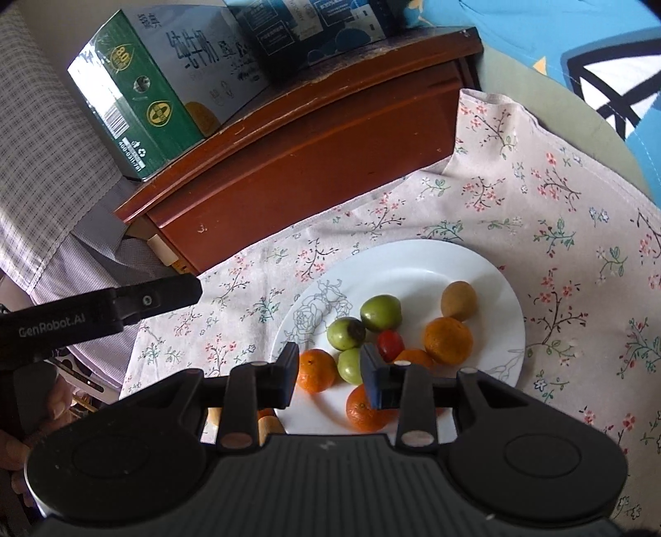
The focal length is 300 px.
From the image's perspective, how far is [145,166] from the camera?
312 mm

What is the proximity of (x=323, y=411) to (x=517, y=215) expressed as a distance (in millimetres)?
249

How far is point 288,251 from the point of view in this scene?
0.367 m

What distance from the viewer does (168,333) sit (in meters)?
0.398

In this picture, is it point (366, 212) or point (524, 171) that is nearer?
point (524, 171)

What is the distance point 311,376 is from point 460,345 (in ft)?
0.354

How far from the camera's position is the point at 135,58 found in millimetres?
213

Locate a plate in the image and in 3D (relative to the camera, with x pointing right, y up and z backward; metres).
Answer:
(303, 412), at (-0.017, -0.102, -0.219)

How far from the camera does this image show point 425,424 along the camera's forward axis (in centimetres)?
6.3

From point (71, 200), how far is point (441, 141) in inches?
25.89

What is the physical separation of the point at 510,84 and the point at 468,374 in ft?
0.935

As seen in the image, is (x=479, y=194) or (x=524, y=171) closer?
(x=524, y=171)

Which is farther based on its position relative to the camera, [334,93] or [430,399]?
[334,93]

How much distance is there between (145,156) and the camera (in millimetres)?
303

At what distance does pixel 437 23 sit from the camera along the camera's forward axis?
0.278 metres

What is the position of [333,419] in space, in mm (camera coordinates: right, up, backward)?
(5, -104, -208)

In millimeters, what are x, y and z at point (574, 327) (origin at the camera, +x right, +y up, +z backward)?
(181, -36, -167)

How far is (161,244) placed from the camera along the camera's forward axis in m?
0.550
